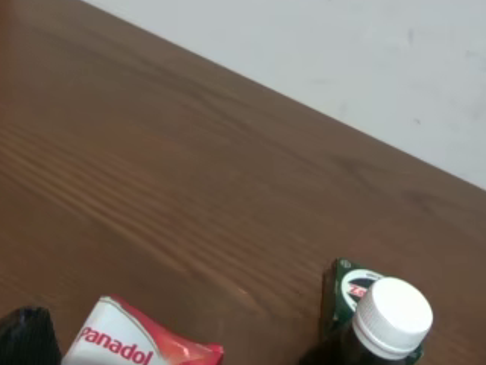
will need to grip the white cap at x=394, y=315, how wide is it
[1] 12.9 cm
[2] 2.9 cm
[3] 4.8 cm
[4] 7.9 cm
2
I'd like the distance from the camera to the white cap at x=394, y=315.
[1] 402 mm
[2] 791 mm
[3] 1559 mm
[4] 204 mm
4
